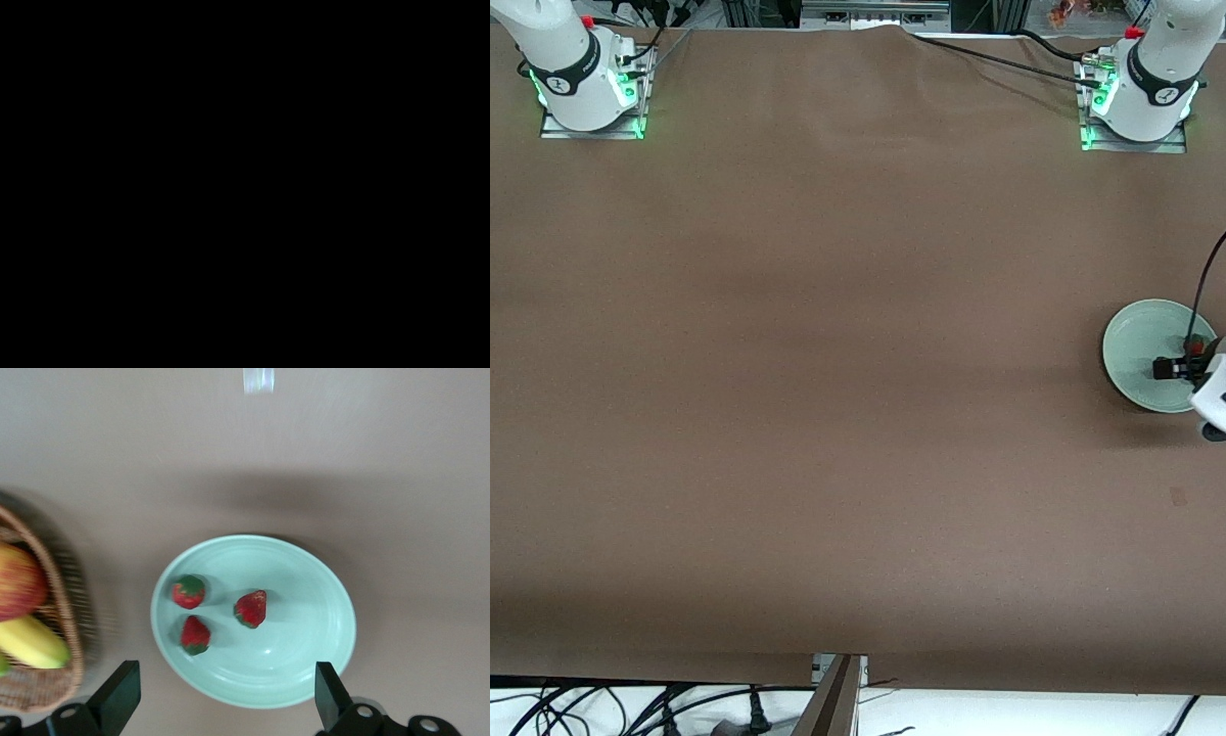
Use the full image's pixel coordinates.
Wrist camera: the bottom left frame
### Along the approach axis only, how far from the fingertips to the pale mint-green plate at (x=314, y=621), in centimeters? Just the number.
13.3

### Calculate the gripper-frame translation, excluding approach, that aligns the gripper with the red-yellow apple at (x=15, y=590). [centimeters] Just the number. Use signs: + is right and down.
(-20.2, -2.1)

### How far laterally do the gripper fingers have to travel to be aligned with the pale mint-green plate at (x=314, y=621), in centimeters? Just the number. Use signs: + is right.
7.7

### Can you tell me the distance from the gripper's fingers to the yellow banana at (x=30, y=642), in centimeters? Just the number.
26.0

